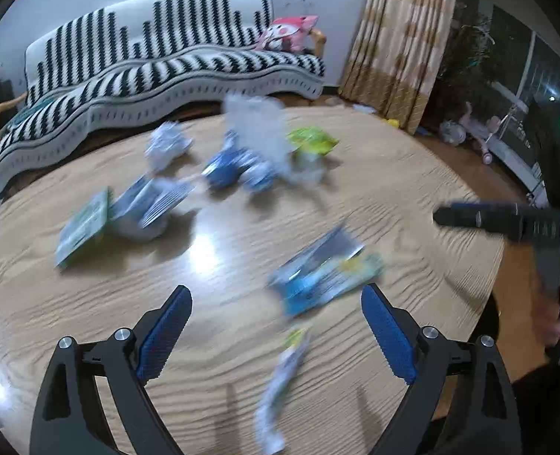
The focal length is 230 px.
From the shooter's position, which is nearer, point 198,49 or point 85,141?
point 85,141

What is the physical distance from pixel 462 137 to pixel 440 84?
0.636 meters

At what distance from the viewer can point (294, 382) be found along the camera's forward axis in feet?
0.481

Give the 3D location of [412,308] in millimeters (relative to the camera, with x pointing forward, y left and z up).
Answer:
(195, -135, -83)

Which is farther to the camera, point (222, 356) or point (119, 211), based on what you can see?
point (119, 211)

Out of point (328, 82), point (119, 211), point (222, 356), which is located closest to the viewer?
point (222, 356)

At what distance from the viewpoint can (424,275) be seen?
0.222 meters

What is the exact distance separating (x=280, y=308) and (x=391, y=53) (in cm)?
225.0

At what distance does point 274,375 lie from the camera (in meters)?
0.149

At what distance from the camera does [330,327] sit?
17.9 cm

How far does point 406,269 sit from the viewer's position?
8.87 inches

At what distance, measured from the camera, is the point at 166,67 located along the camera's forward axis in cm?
64.4

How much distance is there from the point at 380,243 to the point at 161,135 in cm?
31.6

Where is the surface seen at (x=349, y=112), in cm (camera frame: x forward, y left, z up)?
(50.7, -17.7, 28.9)

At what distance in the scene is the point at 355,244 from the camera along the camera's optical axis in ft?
0.781

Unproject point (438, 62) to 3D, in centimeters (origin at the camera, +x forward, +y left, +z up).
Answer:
(113.5, -130.0, 132.5)

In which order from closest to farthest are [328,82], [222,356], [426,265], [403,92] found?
[222,356], [426,265], [403,92], [328,82]

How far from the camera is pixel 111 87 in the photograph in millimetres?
541

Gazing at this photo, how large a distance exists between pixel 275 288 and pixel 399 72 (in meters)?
2.175

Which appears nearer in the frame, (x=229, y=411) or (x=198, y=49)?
(x=229, y=411)

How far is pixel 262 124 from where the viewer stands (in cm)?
27.0

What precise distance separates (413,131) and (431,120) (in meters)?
0.582

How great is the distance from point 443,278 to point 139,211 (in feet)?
1.130
